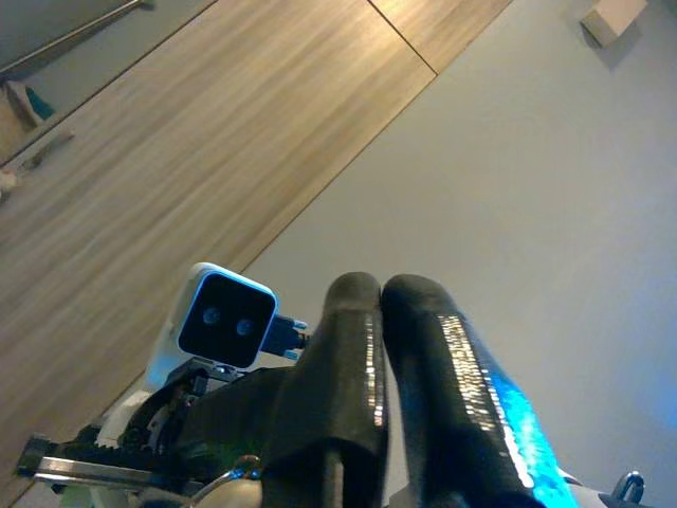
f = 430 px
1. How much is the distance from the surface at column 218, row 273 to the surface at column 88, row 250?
About 809 mm
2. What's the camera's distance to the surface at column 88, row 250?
About 870 mm
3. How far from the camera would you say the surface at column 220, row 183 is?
About 894 mm
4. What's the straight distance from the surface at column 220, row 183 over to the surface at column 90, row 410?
About 515 mm
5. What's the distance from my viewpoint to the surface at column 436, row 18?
About 951 mm
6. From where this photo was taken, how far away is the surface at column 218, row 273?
About 206 mm
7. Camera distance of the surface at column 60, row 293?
About 861 mm
